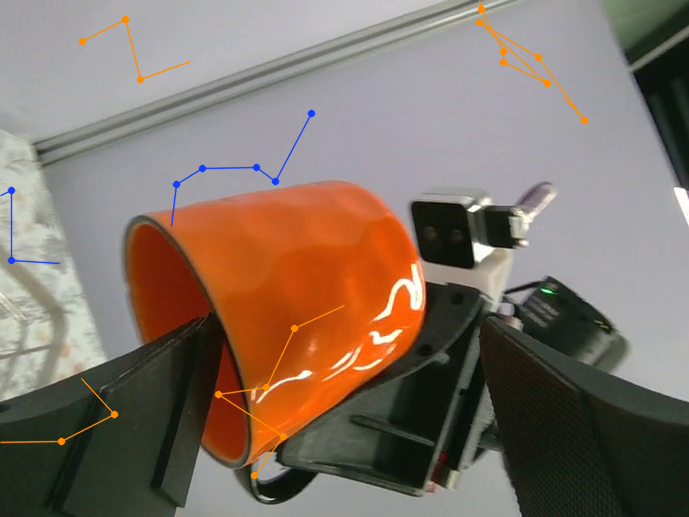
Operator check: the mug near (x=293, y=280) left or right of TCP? Left.
